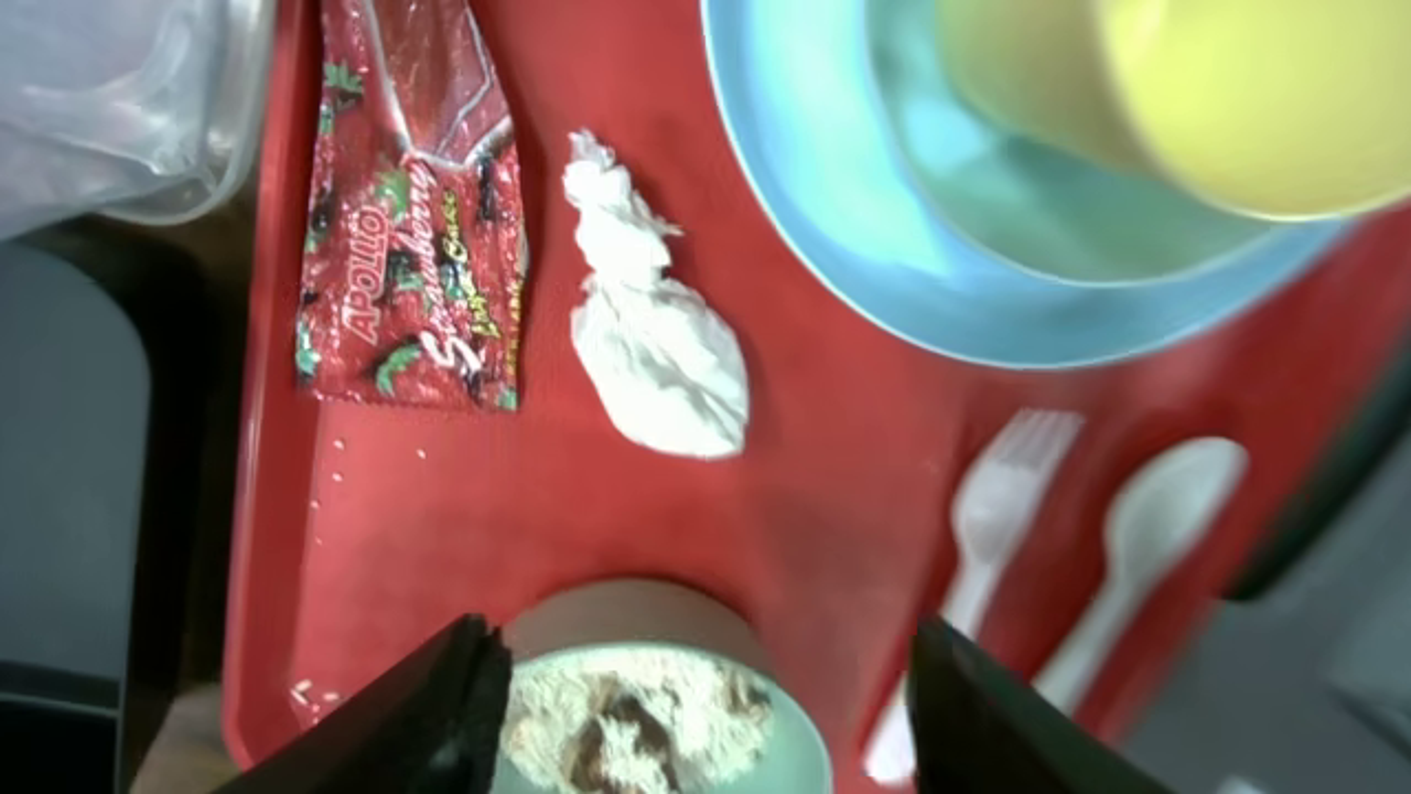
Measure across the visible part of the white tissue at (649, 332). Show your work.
Actual size ≈ 7.8 cm
Endpoints: (566, 165), (712, 457)
Size in the image = √((712 - 566)² + (457 - 165)²) = 326 px
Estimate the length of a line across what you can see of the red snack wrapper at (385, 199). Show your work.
Actual size ≈ 5.0 cm
Endpoints: (311, 195), (520, 208)
Size in the image = √((520 - 311)² + (208 - 195)²) = 209 px
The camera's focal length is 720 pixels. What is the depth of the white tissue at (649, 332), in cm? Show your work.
Depth = focal length · actual size / size in the image = 720 · 7.8 / 326 = 17.2 cm
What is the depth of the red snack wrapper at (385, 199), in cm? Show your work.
Depth = focal length · actual size / size in the image = 720 · 5.0 / 209 = 17.2 cm
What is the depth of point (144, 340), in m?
0.15
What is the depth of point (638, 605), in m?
0.21
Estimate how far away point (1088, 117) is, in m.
0.11
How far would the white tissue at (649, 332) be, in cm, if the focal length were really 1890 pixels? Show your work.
Depth = focal length · actual size / size in the image = 1890 · 7.8 / 326 = 45.2 cm
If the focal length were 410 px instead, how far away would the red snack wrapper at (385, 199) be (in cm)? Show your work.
Depth = focal length · actual size / size in the image = 410 · 5.0 / 209 = 9.8 cm
